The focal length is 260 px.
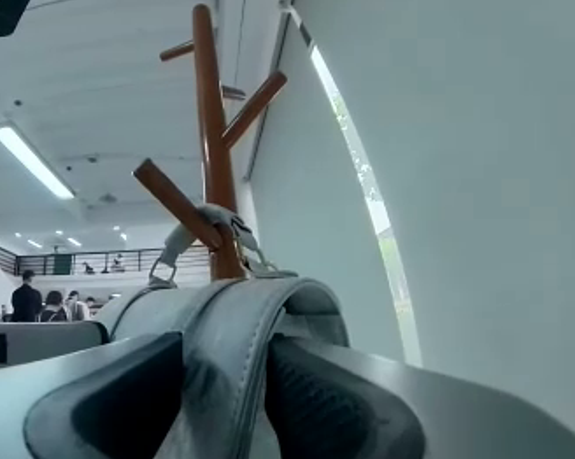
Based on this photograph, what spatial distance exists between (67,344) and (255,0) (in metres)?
1.541

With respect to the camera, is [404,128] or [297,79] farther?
[297,79]

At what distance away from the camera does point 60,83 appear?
1.253 meters

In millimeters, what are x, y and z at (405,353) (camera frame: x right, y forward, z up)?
(325, 687, -328)

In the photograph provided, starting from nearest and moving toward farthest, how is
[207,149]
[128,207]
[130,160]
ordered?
[207,149] < [130,160] < [128,207]

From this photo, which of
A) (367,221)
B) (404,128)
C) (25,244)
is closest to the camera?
(404,128)

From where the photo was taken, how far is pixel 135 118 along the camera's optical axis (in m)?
1.823

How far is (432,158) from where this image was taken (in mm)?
560

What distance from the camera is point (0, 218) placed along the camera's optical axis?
2456mm

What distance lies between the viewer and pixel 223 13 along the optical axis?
1168mm

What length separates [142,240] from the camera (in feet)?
11.651

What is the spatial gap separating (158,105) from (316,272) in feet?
5.626

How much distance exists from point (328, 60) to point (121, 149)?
2.129 m

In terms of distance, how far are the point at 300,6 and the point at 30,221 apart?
4174mm

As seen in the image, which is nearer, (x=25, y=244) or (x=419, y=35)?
(x=419, y=35)

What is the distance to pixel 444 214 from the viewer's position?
0.552 m

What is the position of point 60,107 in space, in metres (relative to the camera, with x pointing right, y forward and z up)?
(-1.705, 1.428, 0.939)

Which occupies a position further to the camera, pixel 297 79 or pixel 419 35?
pixel 297 79

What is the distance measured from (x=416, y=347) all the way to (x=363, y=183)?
477 mm

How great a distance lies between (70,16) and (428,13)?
174.6 cm

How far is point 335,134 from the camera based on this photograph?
3.057 feet

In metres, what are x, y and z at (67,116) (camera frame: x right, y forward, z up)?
(-1.724, 1.534, 0.907)

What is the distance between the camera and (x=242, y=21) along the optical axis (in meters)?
1.185
